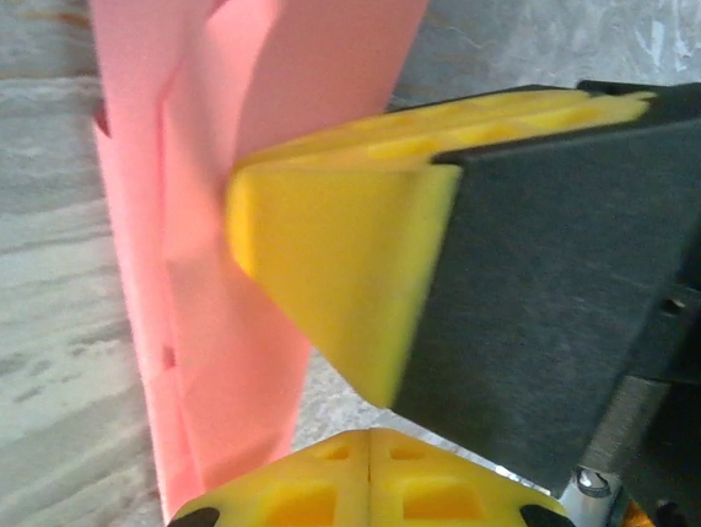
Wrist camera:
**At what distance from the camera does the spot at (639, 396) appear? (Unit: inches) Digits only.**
3.0

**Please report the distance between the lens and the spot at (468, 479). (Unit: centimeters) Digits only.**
6.9

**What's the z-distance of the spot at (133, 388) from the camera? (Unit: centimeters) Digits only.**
8.1

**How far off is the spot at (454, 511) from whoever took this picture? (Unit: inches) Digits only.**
2.8

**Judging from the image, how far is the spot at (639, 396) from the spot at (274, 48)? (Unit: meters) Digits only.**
0.083

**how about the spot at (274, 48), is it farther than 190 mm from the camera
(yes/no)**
No.

